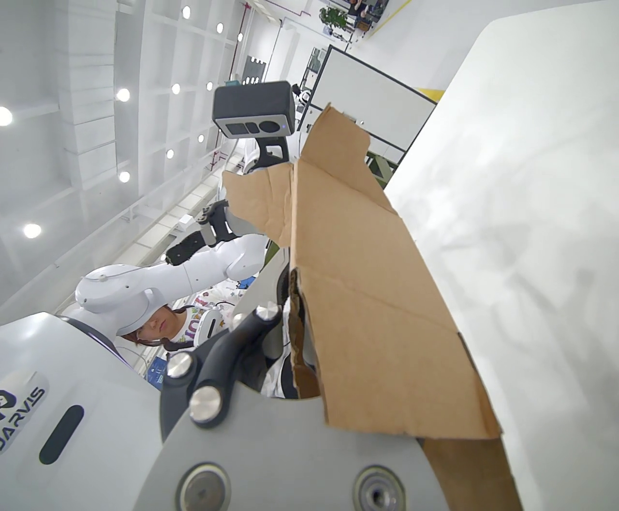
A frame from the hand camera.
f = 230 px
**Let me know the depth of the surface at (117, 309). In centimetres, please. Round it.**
Roughly 42 centimetres

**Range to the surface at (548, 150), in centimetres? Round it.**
Roughly 21 centimetres

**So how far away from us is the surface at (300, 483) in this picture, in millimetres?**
Roughly 44 millimetres

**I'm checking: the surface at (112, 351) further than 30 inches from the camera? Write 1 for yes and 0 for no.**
0

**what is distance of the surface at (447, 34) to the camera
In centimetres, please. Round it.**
Roughly 144 centimetres

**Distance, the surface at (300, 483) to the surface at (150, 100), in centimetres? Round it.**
Roughly 580 centimetres

